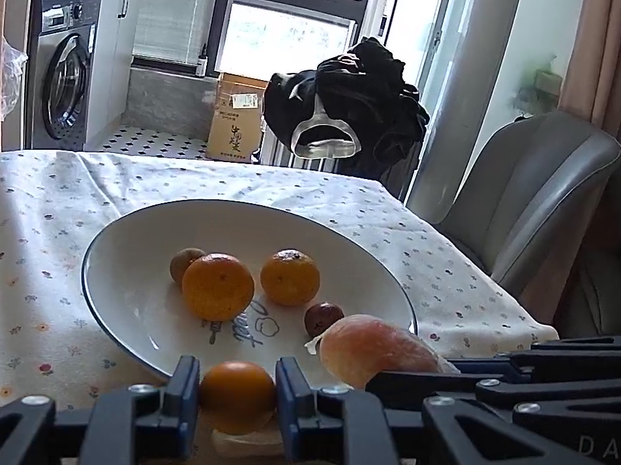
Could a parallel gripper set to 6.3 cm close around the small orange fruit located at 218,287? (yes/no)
yes
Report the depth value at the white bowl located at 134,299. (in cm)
29.9 cm
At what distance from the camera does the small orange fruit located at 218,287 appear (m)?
0.292 m
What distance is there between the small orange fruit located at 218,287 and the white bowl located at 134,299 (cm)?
5.4 cm
